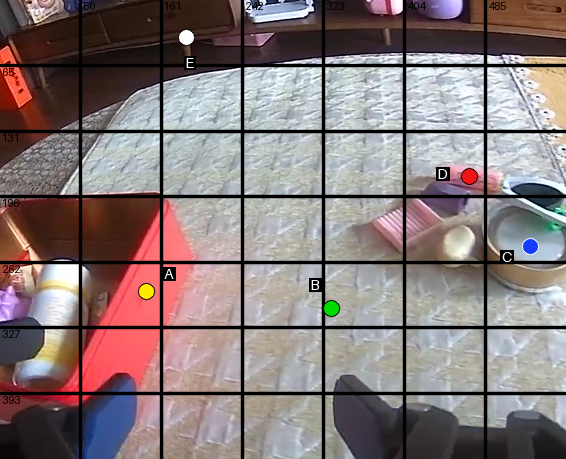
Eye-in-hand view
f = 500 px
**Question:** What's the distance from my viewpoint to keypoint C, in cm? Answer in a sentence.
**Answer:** The depth of keypoint C is 32.3 cm.

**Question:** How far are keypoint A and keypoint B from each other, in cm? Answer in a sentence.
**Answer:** The straight-line distance between keypoint A and keypoint B is 12.6 cm.

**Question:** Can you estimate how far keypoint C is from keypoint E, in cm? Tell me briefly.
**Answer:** Straight-line distance, keypoint E to keypoint C: 176.5 cm.

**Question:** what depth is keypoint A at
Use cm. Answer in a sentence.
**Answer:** The z-distance from the camera to keypoint A is 32.9 cm.

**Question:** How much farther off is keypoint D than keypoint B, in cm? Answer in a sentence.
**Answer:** Keypoint D is farther from the camera than keypoint B by 5.9 cm.

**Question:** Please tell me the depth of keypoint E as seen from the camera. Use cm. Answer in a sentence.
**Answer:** Seen from the camera, keypoint E lies at a depth of 182.5 cm.

